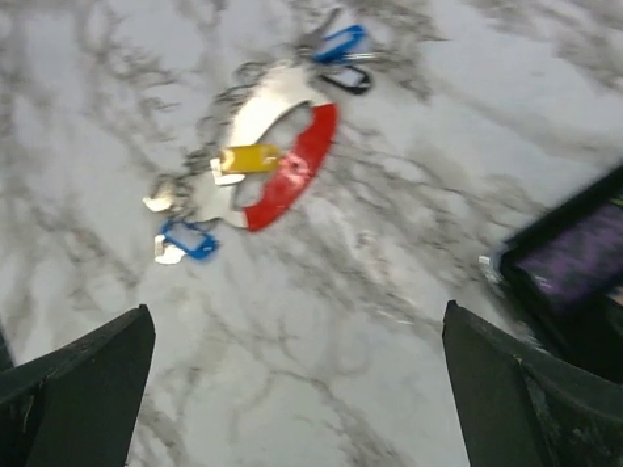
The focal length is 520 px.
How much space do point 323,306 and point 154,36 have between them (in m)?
0.294

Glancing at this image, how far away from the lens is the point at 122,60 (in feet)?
1.533

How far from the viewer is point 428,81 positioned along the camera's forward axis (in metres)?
0.394

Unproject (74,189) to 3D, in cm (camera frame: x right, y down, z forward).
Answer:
(-20.0, -3.7, 43.7)

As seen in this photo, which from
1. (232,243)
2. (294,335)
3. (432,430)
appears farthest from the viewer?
(232,243)

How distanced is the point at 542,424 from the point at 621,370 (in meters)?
0.247

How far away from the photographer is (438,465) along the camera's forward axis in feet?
1.027

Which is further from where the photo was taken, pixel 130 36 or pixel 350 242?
pixel 130 36

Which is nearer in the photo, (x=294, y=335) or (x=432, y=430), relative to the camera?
(x=432, y=430)

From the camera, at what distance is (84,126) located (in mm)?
454

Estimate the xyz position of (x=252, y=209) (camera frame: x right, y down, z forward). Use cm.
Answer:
(-4.5, -1.8, 39.3)

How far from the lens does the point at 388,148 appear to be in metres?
0.385

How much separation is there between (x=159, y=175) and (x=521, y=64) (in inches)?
11.52

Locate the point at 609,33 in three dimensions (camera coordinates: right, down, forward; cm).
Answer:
(21.7, -14.6, 37.4)

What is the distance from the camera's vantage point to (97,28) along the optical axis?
1.596 feet

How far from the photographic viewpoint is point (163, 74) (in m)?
0.452

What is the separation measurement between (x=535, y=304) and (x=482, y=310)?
0.047 m

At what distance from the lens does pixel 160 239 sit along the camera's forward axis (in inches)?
15.91

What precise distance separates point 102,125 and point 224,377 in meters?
0.246

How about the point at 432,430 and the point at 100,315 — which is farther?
the point at 100,315

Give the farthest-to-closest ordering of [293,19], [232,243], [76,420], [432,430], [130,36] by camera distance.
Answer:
[130,36] > [293,19] > [232,243] > [432,430] > [76,420]

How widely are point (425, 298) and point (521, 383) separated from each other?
256 mm

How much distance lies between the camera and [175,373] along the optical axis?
1.208 ft
